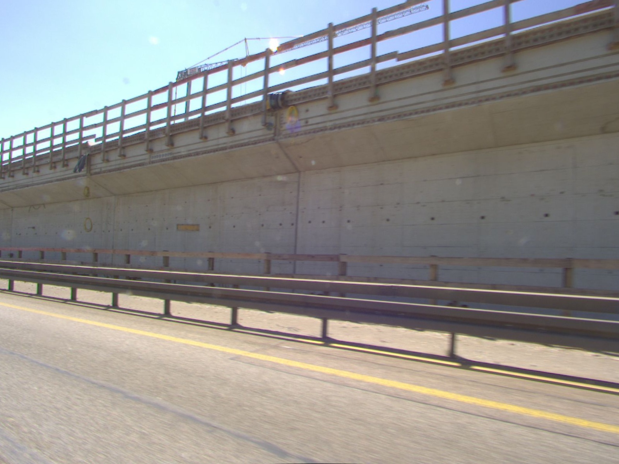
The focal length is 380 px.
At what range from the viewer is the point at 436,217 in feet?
28.9

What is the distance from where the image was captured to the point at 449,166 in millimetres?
8736

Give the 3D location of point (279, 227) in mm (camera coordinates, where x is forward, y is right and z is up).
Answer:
(11370, -897, 140)

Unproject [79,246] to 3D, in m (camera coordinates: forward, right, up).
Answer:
(17.83, -10.66, -0.65)

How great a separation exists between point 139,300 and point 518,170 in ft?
31.8

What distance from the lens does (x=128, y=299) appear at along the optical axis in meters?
10.2

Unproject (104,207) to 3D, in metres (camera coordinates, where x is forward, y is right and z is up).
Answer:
(16.76, -8.93, 1.04)

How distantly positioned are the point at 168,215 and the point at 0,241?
15.6 meters

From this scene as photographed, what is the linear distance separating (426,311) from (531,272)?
7.74 feet

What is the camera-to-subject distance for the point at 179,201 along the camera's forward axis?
46.0 feet

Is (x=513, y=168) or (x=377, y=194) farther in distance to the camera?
(x=377, y=194)

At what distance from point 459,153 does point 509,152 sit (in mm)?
1028

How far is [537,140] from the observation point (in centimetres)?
770

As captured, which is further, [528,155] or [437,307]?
[528,155]

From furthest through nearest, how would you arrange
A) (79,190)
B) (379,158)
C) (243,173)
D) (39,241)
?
(39,241)
(79,190)
(243,173)
(379,158)

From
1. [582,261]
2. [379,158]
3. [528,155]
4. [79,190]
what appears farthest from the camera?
[79,190]

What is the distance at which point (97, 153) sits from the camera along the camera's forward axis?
49.4ft

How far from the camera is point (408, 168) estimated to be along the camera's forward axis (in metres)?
9.26

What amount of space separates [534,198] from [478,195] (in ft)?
3.53

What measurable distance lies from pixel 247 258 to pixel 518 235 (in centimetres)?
640

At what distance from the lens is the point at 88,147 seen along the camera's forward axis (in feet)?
51.1

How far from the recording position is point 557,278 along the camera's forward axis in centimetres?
748

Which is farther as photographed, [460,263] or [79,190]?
[79,190]
